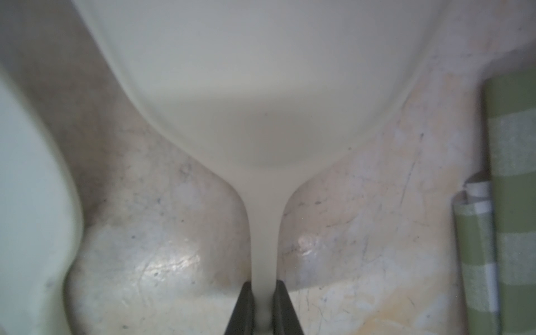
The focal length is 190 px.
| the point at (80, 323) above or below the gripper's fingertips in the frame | below |
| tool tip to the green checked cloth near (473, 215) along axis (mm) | 12 |
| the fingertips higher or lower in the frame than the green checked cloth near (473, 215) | lower |
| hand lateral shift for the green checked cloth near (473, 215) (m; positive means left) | -0.100 |
